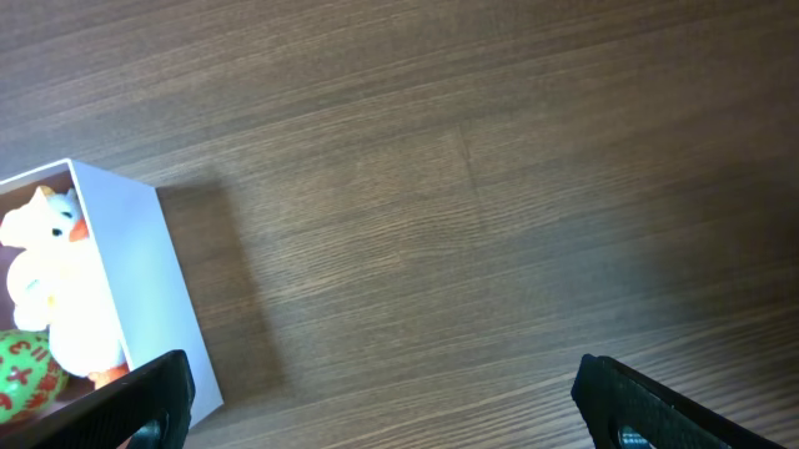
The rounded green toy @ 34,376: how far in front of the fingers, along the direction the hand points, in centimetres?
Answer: ~13.8 centimetres
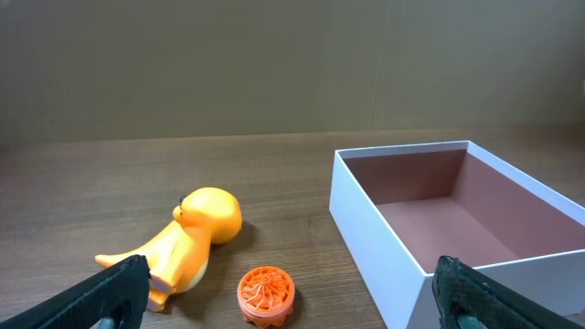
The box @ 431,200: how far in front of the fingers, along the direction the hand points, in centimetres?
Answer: ~29.3 centimetres
